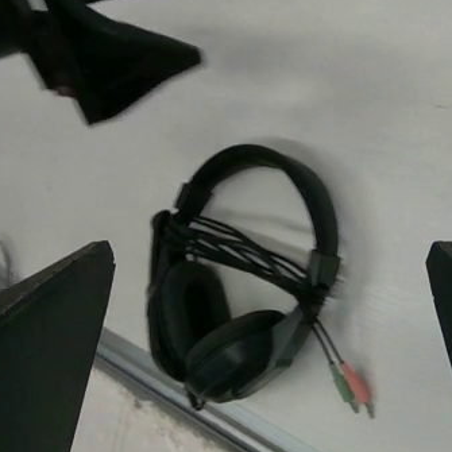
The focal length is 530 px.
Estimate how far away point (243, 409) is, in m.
0.44
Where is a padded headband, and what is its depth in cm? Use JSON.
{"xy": [236, 158], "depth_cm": 43.9}
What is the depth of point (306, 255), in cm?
41.9
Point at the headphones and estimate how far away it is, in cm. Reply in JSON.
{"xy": [221, 354], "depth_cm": 37.4}
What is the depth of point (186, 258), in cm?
46.1
